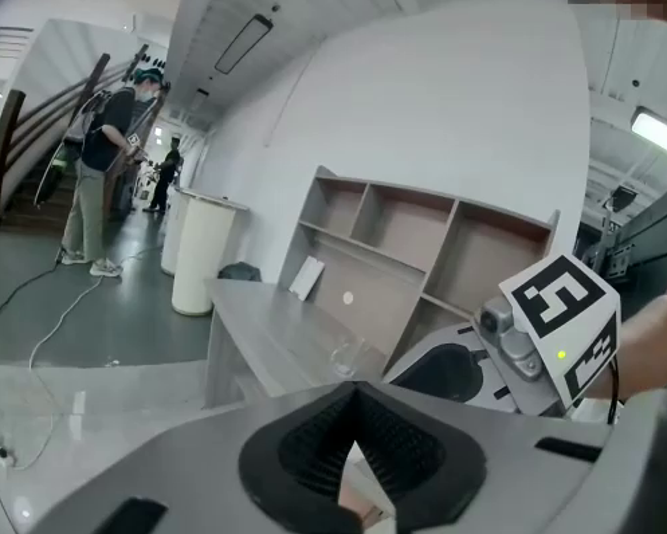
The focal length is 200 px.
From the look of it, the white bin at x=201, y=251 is 112.1 cm from the camera.
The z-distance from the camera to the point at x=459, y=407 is 6.3 cm.
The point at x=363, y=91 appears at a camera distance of 94.8 cm.
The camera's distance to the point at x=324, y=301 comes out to 92.9 cm.
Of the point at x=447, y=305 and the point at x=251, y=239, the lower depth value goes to the point at x=447, y=305.
